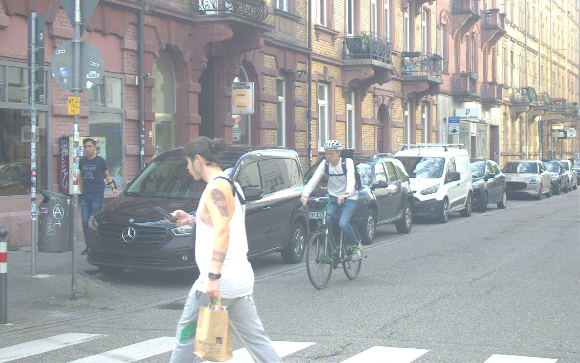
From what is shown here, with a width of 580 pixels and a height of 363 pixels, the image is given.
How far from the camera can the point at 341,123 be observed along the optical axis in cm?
3146

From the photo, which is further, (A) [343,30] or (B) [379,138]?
(B) [379,138]

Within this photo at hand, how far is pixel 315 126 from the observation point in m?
29.3

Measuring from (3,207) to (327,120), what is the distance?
1533 cm

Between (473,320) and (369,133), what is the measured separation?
23.9 metres

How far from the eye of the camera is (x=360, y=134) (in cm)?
3378

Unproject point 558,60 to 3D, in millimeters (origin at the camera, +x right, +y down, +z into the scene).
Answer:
(18576, -8021, 71133)

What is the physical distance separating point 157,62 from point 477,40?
30350 mm

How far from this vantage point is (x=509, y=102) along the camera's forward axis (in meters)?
51.5

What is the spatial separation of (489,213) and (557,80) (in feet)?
149

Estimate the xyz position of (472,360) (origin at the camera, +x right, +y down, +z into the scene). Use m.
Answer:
(1.43, 1.41, 8.04)

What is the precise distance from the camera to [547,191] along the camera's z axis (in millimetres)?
37855

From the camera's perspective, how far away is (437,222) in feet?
82.5

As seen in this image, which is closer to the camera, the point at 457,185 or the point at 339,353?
the point at 339,353

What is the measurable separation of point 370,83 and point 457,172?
8.95 meters

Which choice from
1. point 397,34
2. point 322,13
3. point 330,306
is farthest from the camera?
point 397,34

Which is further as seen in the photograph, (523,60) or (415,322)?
(523,60)

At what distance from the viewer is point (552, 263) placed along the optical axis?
1559 centimetres

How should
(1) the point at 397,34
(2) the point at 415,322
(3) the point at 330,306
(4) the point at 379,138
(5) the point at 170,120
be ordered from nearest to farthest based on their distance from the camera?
1. (2) the point at 415,322
2. (3) the point at 330,306
3. (5) the point at 170,120
4. (4) the point at 379,138
5. (1) the point at 397,34

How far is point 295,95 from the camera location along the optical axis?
94.1ft

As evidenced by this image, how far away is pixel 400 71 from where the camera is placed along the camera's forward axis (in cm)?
3367

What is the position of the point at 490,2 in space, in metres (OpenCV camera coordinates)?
(9.10, -7.82, 46.65)

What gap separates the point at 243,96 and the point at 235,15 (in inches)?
102
